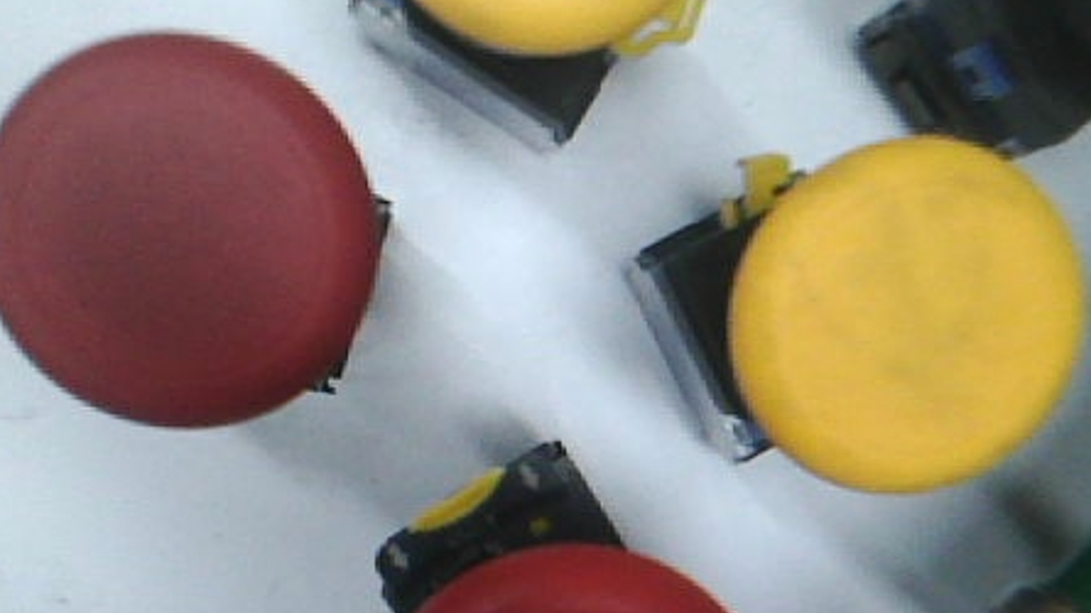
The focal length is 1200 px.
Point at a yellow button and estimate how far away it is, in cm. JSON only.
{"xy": [908, 297], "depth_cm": 12.9}
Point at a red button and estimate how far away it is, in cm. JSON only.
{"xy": [177, 209], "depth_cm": 11.9}
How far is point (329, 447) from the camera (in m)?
0.198
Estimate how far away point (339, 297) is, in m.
0.123
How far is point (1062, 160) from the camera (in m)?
0.205
